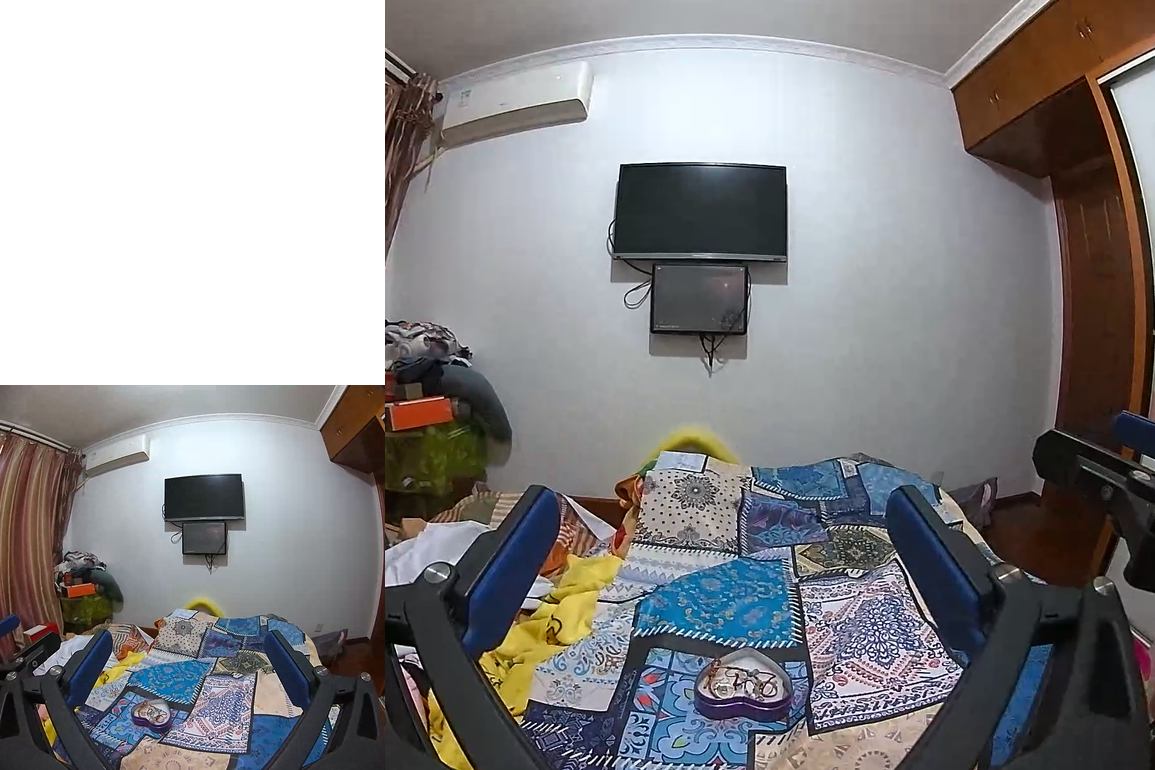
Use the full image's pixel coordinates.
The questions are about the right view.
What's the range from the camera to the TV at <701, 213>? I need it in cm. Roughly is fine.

Maybe 153 centimeters.

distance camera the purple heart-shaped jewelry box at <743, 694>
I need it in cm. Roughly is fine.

About 31 centimeters.

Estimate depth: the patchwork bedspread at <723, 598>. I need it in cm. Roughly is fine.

The depth is 51 centimeters.

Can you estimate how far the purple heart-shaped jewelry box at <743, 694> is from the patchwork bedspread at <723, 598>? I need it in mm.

Close to 199 millimeters.

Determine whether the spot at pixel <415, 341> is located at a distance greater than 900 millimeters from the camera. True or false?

true

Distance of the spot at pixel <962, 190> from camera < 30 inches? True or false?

false

